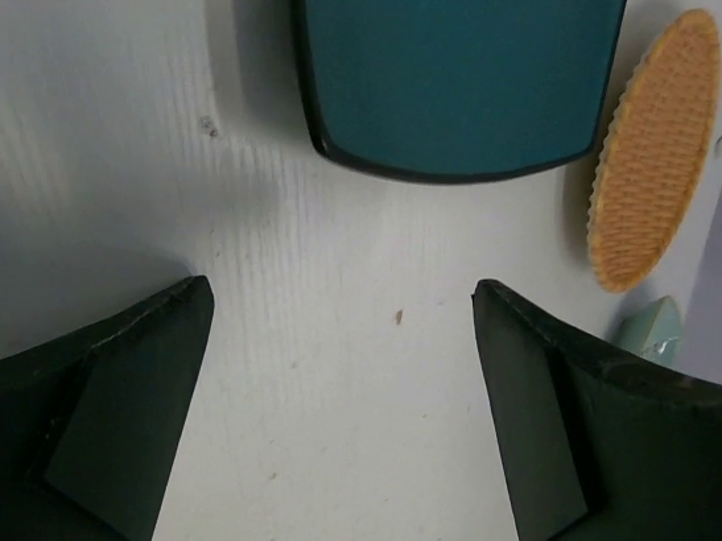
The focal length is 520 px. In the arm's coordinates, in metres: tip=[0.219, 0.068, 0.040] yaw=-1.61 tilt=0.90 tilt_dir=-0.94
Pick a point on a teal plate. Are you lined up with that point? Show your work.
Teal plate: at (461, 41)
Spot straight below the gripper: (279, 257)
Error right in the picture ≈ 0.062 m
Error up in the picture ≈ 0.064 m
Picture right, in the arm's axes = (cos(yaw), sin(yaw)) = (cos(-1.61), sin(-1.61)) = (-0.039, -0.999)
Picture up, in the arm's axes = (-sin(yaw), cos(yaw)) = (0.999, -0.039)
Move = error right · picture right + error up · picture up = 0.062 · (-0.039, -0.999) + 0.064 · (0.999, -0.039) = (0.062, -0.064) m
New position = tip + move = (0.219, 0.068) + (0.062, -0.064) = (0.281, 0.004) m
Length of the move = √(0.062² + (-0.064)²) = 0.089 m
Lined up (within 0.02 m)? 0.089 ≥ 0.02, so no
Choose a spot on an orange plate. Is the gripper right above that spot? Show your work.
Orange plate: at (657, 152)
Spot straight below the gripper: (279, 257)
Error right in the picture ≈ 0.270 m
Error up in the picture ≈ -0.005 m, ignoring height (the point only appears above the landing spot because of the viewpoint)
Picture right, in the arm's axes = (cos(yaw), sin(yaw)) = (cos(-1.61), sin(-1.61)) = (-0.039, -0.999)
Picture up, in the arm's axes = (-sin(yaw), cos(yaw)) = (0.999, -0.039)
Move = error right · picture right + error up · picture up = 0.270 · (-0.039, -0.999) + (-0.005) · (0.999, -0.039) = (-0.016, -0.270) m
New position = tip + move = (0.219, 0.068) + (-0.016, -0.270) = (0.203, -0.202) m
Length of the move = √((-0.016)² + (-0.270)²) = 0.270 m
Lined up (within 0.02 m)? 0.270 ≥ 0.02, so no
